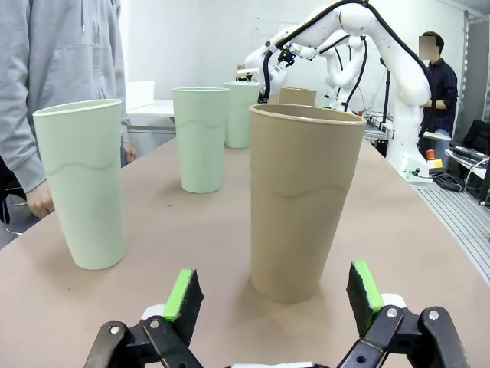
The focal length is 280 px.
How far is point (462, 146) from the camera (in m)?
2.374
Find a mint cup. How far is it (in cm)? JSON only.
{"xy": [200, 107], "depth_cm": 37.3}
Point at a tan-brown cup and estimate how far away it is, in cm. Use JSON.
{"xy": [305, 147], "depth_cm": 16.7}
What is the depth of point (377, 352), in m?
0.065
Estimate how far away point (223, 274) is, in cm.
26.4
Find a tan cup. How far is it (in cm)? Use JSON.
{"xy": [292, 96], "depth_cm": 60.2}
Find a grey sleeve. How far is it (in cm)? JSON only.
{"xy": [17, 141], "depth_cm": 44.9}
